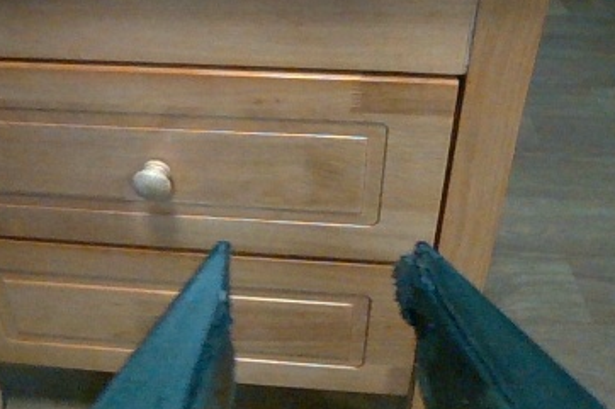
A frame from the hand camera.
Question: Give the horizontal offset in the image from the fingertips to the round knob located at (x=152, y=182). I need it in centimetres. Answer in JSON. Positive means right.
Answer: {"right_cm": -7.2}

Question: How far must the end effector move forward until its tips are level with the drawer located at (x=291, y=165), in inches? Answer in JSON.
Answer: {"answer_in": 10.9}

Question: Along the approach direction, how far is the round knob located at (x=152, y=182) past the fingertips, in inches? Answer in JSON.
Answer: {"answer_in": 10.5}

